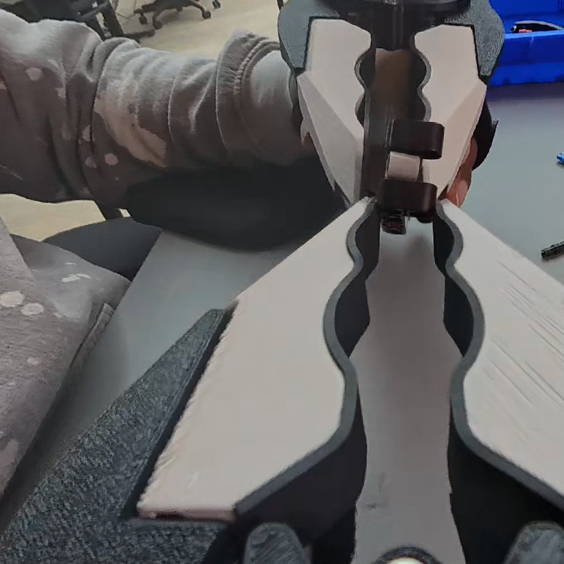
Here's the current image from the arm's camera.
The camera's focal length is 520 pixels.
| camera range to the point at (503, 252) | 102 millimetres. |
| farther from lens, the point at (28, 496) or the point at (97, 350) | The point at (97, 350). |
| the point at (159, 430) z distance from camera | 80 millimetres. |
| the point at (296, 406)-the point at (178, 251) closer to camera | The point at (296, 406). |
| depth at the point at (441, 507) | 190 millimetres. |
